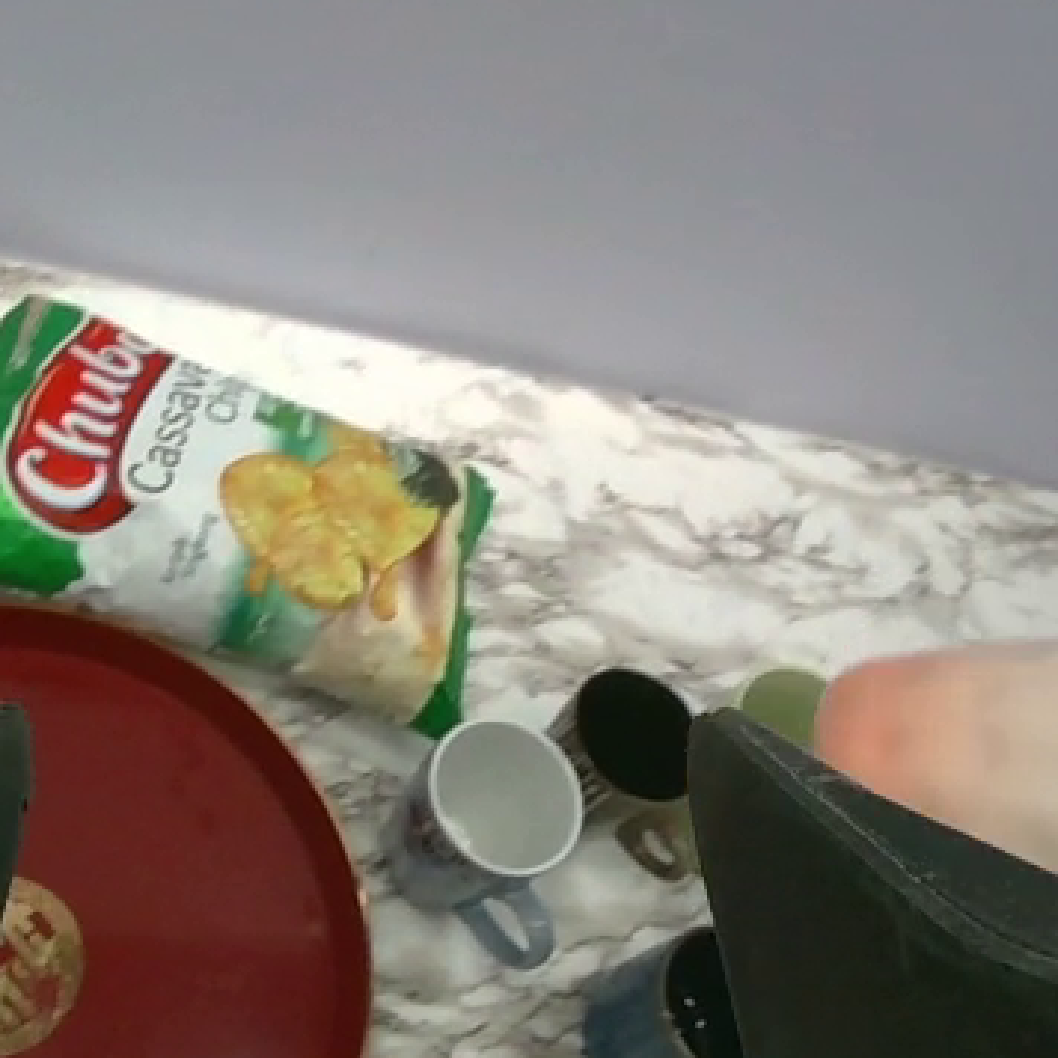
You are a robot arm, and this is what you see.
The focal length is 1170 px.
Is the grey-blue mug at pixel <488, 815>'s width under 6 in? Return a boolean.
True

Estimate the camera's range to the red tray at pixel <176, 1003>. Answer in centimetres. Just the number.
47.2

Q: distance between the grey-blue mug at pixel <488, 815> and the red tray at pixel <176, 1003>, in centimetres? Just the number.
15.3

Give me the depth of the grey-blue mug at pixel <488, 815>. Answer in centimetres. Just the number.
51.7

